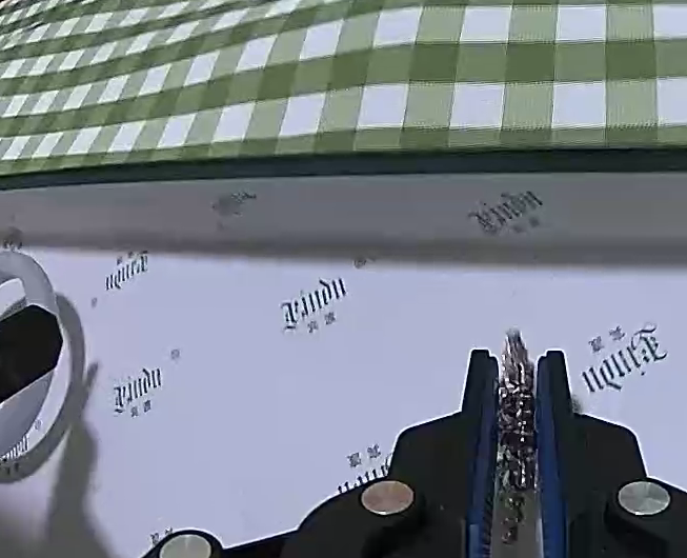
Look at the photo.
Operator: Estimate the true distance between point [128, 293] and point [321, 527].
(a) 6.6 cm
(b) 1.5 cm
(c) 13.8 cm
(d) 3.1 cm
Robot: (c)
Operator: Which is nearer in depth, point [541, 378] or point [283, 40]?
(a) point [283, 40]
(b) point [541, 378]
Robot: (b)
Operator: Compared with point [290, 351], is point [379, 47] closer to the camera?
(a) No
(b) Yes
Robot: (a)
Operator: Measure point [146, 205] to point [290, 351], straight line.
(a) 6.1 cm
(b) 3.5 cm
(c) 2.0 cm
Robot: (a)
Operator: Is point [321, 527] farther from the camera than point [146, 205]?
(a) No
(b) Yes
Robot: (a)
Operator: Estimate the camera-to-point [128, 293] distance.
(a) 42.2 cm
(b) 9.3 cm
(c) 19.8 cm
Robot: (c)
